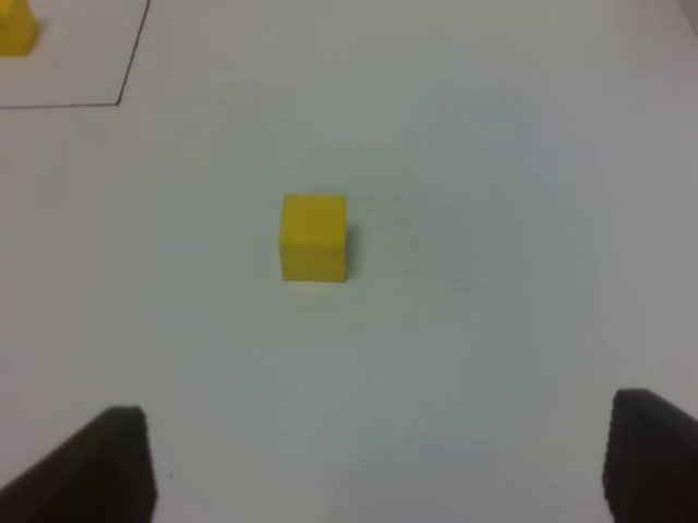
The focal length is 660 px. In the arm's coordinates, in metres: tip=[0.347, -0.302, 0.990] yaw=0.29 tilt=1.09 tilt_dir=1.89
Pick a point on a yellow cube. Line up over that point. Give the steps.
Yellow cube: pixel (314, 235)
Going straight down, the gripper lands: below the image
Offset right in the image ≈ -0.024 m
Offset up in the image ≈ 0.209 m
Image right, in the arm's axes = (cos(yaw), sin(yaw)) = (cos(0.29), sin(0.29)) = (0.958, 0.286)
Image up, in the arm's axes = (-sin(yaw), cos(yaw)) = (-0.286, 0.958)
Move = offset right · image right + offset up · image up = -0.024 · (0.958, 0.286) + 0.209 · (-0.286, 0.958) = (-0.083, 0.193) m
Target = tip + move = (0.347, -0.302) + (-0.083, 0.193) = (0.264, -0.109) m
Distance to move = √((-0.083)² + 0.193²) = 0.210 m
Lined up before the move (within 0.02 m)? 0.210 ≥ 0.02, so no
